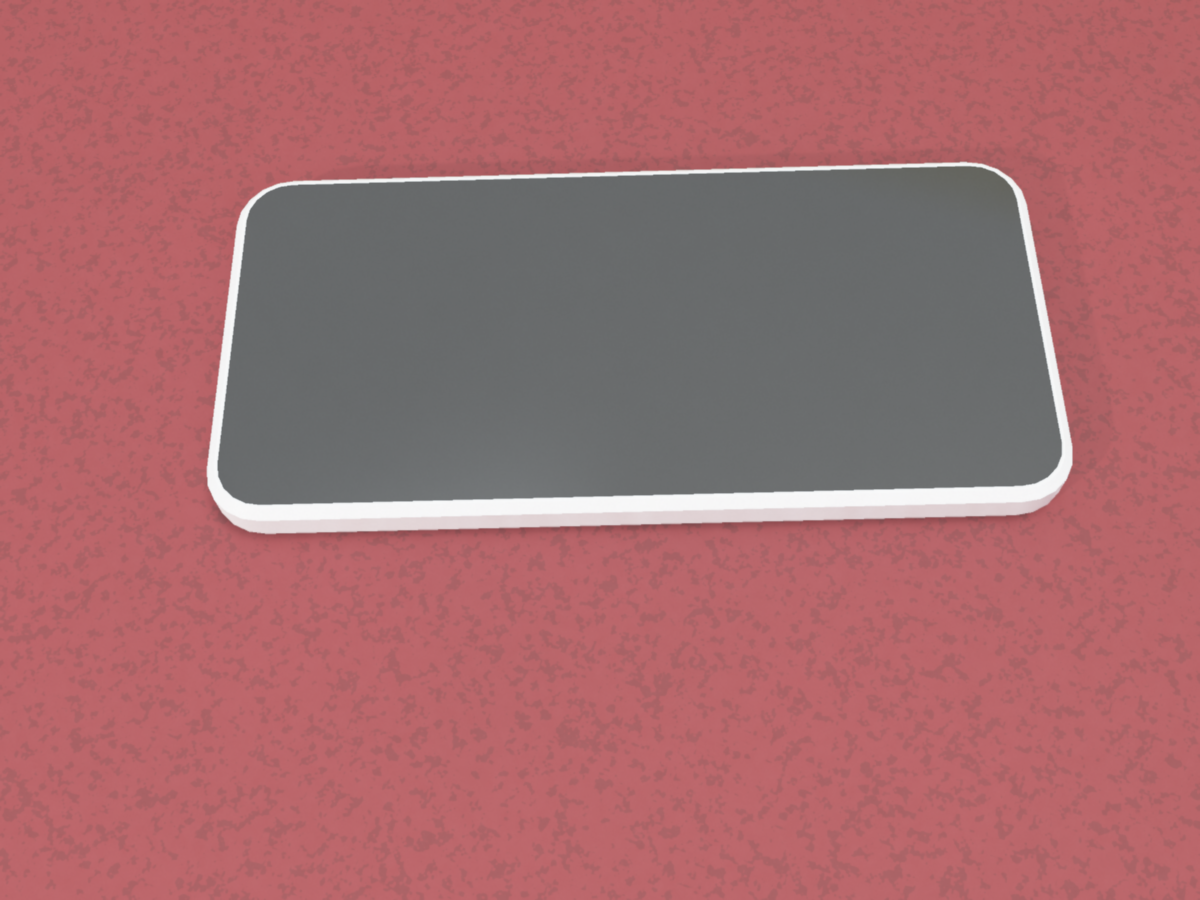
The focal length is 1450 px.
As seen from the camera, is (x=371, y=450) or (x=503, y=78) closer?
(x=371, y=450)

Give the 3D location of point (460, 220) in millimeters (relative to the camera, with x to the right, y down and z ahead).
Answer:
(-25, -41, 259)

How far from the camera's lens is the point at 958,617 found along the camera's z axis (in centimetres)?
23.1

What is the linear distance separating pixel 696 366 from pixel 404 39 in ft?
0.326

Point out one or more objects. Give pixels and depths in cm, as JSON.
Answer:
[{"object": "phone", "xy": [636, 351], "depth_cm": 24.6}]

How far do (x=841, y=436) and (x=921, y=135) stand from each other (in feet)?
0.239

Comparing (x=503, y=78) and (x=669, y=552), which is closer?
(x=669, y=552)

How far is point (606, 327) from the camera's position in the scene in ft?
0.814

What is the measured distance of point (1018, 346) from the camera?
0.801 feet

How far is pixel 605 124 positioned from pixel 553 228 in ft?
0.108

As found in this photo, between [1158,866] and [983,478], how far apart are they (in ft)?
0.208

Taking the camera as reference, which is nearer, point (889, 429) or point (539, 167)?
point (889, 429)

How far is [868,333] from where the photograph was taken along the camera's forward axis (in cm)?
24.6

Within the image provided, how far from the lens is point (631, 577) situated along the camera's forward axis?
0.235m

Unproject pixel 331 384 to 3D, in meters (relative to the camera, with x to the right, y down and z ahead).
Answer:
(-0.045, -0.011, 0.244)

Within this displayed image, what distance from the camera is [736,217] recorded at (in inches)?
10.16

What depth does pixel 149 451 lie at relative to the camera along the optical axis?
24.8cm

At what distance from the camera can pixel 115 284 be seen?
26.5 cm
